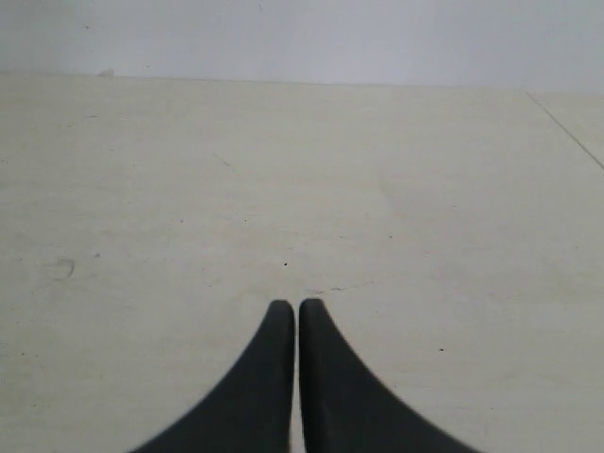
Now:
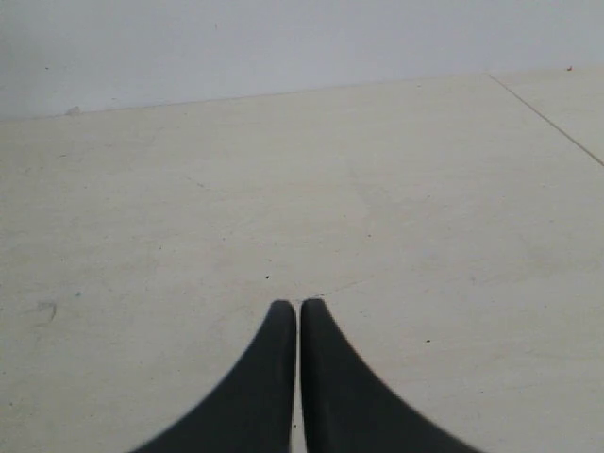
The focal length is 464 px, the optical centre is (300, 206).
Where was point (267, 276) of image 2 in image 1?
[285, 264]
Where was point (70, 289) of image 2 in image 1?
[90, 249]
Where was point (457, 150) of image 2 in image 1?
[487, 163]
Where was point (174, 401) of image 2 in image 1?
[183, 373]
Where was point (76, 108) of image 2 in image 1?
[111, 71]
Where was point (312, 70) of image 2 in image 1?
[350, 64]
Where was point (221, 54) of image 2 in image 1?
[261, 36]
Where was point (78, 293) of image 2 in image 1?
[98, 254]
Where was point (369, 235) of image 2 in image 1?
[391, 236]
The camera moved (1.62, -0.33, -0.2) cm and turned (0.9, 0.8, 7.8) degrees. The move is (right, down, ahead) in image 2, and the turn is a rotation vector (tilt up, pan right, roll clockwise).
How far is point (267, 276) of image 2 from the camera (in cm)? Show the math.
Same point in image 1: (285, 264)
Lens distortion: small
Corrected for the turn = (285, 264) rotated by (-0.9, -0.8, -7.8) degrees = (287, 273)
Disparity in x = 287 - 267 = 20 px
Pixels from centre = 287 - 300 = -13 px
Depth = (focal length × move right - pixels from centre × move ahead) / disparity = (464 × 1.62 - (-13) × (-0.2)) / 20 = (751.68 - 2.6) / 20 = 749.08 / 20 = 37.5 cm
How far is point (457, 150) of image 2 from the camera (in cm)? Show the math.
Same point in image 1: (487, 163)
Lens distortion: small
Corrected for the turn = (487, 163) rotated by (-0.9, -0.8, -7.8) degrees = (472, 146)
Disparity in x = 472 - 457 = 15 px
Pixels from centre = 472 - 300 = 172 px
Depth = (focal length × move right - pixels from centre × move ahead) / disparity = (464 × 1.62 - 172 × (-0.2)) / 15 = (751.68 - (-34.4)) / 15 = 786.08 / 15 = 52.4 cm
